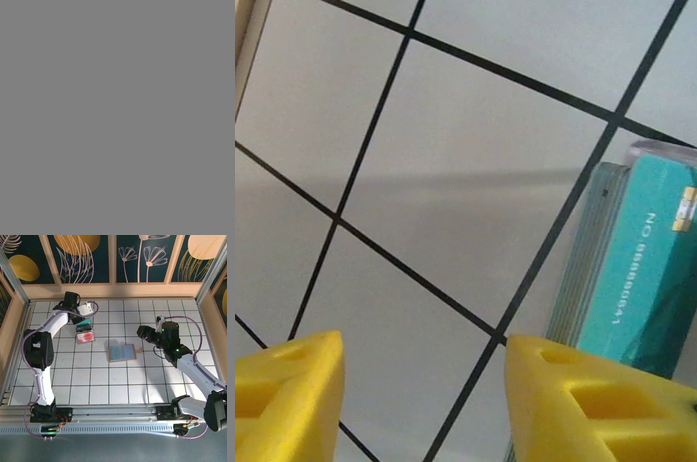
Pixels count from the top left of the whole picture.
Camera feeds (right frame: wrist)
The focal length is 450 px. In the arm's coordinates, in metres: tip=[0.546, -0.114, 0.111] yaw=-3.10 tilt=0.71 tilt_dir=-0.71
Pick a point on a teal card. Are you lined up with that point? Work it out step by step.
Teal card: at (652, 263)
Going straight down, the gripper lands at: (555, 277)
Gap right in the image ≈ 0.039 m
Gap up in the image ≈ 0.017 m
Image right, in the arm's axes = (cos(yaw), sin(yaw)) = (cos(-3.10), sin(-3.10)) = (-0.999, -0.042)
Image up, in the arm's axes = (-sin(yaw), cos(yaw)) = (0.042, -0.999)
Move = gap right * image right + gap up * image up = 0.039 * (-0.999, -0.042) + 0.017 * (0.042, -0.999) = (-0.038, -0.019) m
New position = tip + move = (0.546, -0.114) + (-0.038, -0.019) = (0.508, -0.133) m
Distance to move = sqrt((-0.038)^2 + (-0.019)^2) = 0.042 m
Lined up (within 0.02 m)? 0.042 >= 0.02, so no
